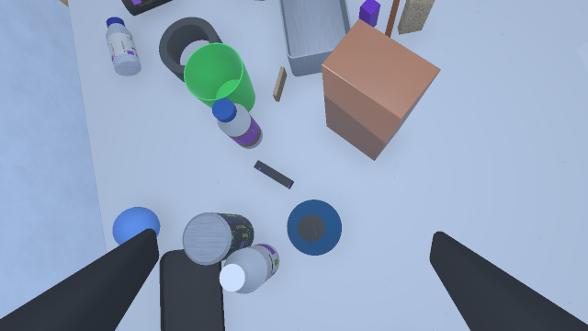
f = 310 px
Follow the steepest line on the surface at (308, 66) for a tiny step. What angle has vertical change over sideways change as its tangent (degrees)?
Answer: 90 degrees.
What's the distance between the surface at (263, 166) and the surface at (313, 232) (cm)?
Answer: 20.0 centimetres.
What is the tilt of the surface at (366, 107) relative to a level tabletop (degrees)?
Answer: 90 degrees.
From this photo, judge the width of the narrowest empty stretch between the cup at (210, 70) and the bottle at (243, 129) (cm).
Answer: 0.6 centimetres.
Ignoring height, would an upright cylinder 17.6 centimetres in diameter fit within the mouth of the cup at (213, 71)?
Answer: No.
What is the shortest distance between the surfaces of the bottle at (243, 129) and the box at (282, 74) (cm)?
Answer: 5.2 centimetres.
